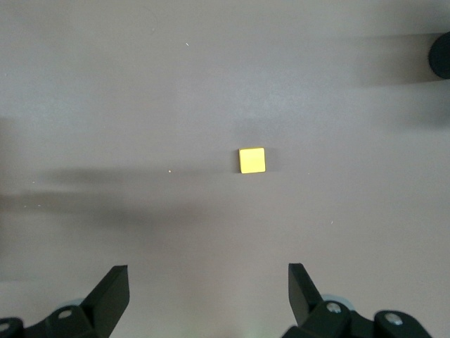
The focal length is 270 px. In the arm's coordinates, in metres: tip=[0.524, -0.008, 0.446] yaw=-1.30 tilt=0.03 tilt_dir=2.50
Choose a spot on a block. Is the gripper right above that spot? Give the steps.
Block: at (252, 160)
Spot straight below the gripper: (224, 169)
Error right in the picture ≈ 0.059 m
Error up in the picture ≈ 0.024 m
Picture right, in the arm's axes = (cos(yaw), sin(yaw)) = (cos(-1.30), sin(-1.30)) = (0.267, -0.964)
Picture up, in the arm's axes = (-sin(yaw), cos(yaw)) = (0.964, 0.267)
Move = error right × picture right + error up × picture up = 0.059 × (0.267, -0.964) + 0.024 × (0.964, 0.267) = (0.039, -0.050) m
Target = tip + move = (0.524, -0.008) + (0.039, -0.050) = (0.563, -0.058) m
Distance to move = √(0.039² + (-0.050)²) = 0.063 m
Lined up (within 0.02 m)? 0.063 ≥ 0.02, so no
